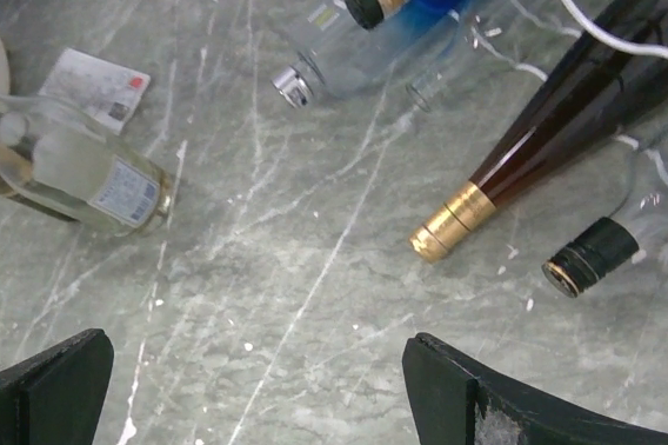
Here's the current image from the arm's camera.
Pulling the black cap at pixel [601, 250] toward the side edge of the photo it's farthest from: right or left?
Left

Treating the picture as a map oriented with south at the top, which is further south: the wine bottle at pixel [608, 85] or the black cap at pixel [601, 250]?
The wine bottle

